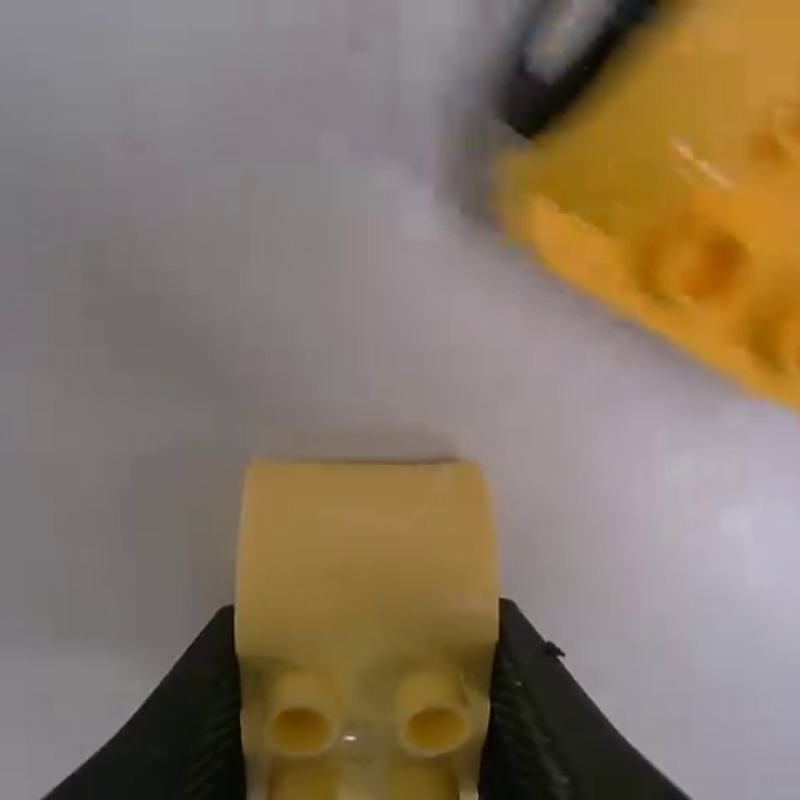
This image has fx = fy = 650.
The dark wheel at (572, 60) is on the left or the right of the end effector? right
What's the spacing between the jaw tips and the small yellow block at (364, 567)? 2.6 centimeters
